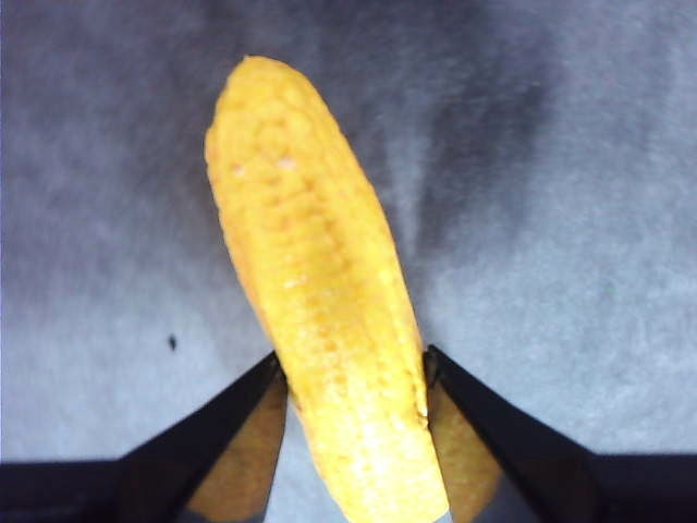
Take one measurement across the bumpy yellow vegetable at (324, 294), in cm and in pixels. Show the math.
Real size ≈ 3.4 cm
Endpoints: (260, 317), (399, 268)
Size in pixels = sqrt((399 - 260)^2 + (317 - 268)^2) = 147 px
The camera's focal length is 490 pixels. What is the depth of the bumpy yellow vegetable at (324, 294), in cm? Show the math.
Depth = focal length * real size / size in pixels = 490 * 3.4 / 147 = 11.3 cm
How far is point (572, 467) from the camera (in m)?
0.060
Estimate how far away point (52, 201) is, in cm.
12.7
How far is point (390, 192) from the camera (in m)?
0.141
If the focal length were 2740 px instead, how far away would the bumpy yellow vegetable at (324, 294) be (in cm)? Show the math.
Depth = focal length * real size / size in pixels = 2740 * 3.4 / 147 = 63.4 cm
